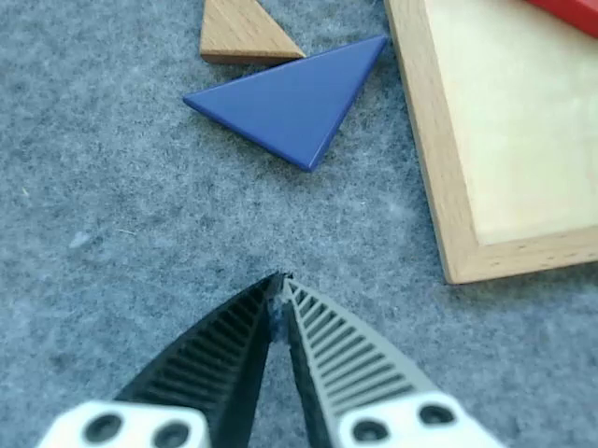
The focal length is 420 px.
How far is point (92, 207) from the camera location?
0.141 m

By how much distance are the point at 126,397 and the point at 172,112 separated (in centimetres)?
9.3

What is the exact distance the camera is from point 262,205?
0.136 metres

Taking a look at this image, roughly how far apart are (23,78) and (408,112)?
0.132 m

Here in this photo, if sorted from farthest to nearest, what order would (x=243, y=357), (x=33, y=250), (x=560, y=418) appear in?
(x=33, y=250)
(x=560, y=418)
(x=243, y=357)

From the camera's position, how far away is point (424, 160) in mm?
125

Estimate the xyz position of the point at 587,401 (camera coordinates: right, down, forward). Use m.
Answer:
(0.083, 0.051, 0.121)

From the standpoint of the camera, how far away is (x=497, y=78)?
0.415ft

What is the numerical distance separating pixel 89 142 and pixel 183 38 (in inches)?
1.86

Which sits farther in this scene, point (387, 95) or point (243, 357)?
point (387, 95)

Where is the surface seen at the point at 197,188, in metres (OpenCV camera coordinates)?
(-0.033, -0.012, 0.138)

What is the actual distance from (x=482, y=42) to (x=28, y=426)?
7.45 inches

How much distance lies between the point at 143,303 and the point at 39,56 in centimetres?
9.4

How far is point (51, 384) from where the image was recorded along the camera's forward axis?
139 mm

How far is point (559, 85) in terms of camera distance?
125 millimetres

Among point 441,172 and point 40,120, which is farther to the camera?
point 40,120

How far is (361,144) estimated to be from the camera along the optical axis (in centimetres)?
13.3

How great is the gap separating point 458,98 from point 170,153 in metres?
0.092

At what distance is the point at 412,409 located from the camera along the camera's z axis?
0.076 metres

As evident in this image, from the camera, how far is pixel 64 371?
0.456 feet

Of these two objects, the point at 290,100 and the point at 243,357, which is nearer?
the point at 243,357

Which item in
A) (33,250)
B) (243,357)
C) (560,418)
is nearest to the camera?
(243,357)

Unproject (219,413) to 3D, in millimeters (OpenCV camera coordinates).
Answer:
(-15, 36, 80)
